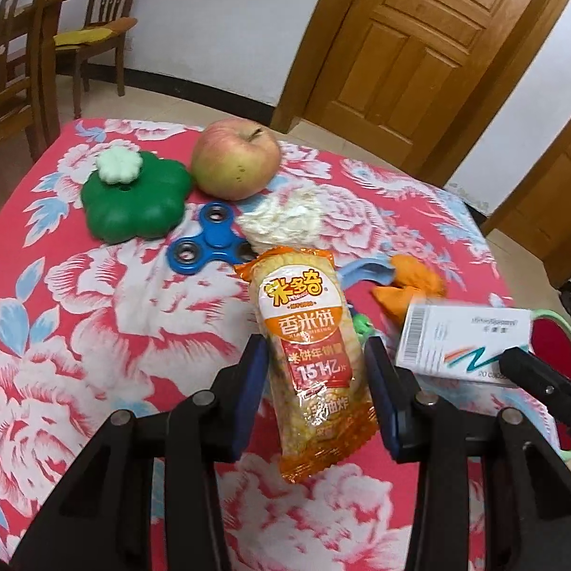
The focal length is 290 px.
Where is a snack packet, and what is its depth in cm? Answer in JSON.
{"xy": [311, 358], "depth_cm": 10.8}
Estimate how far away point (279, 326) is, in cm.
11.2
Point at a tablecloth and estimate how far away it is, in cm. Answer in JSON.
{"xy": [85, 334], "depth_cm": 13.1}
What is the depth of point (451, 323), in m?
0.17
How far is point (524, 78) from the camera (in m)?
0.88
